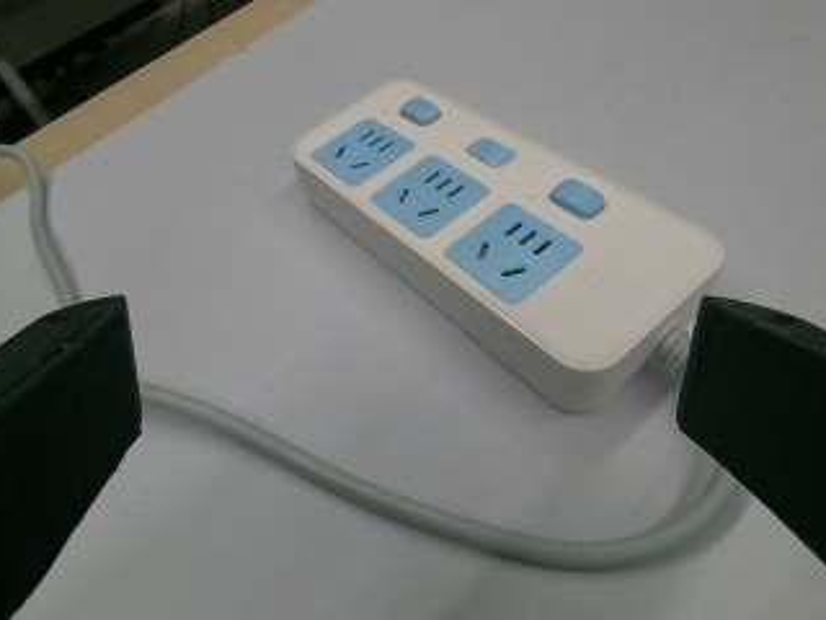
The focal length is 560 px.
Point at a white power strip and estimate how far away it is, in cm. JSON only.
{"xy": [566, 269], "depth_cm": 18.2}
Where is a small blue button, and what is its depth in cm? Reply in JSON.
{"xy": [486, 148], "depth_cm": 22.3}
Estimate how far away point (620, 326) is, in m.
0.167
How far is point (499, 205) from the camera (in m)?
0.204
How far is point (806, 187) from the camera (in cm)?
21.6
